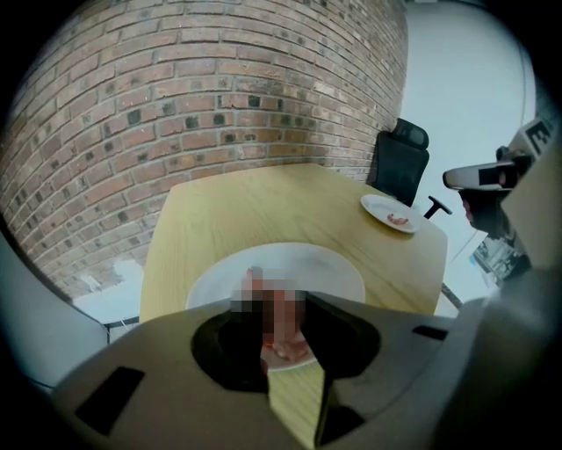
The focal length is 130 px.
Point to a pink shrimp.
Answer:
(283, 345)

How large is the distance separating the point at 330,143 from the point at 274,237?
0.670 m

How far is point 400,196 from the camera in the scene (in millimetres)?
890

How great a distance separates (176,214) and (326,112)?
71.0 centimetres

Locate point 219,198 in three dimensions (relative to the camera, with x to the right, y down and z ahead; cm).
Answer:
(-14.9, -6.6, 29.2)

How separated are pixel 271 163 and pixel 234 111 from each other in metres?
0.242

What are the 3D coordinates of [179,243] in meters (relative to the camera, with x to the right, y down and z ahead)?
(-0.161, 0.027, 0.175)

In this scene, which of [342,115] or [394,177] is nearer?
[342,115]

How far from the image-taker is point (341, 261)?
14.7 centimetres

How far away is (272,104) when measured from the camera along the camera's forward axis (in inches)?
14.81

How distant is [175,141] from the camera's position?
0.981 ft

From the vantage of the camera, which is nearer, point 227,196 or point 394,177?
point 227,196

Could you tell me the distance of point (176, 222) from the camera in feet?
0.704

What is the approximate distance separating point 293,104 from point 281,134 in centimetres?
13.6

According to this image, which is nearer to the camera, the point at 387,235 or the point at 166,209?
the point at 387,235

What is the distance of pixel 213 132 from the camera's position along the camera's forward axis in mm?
347

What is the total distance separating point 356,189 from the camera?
37.4 cm

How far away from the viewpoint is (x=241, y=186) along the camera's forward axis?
34.4 centimetres
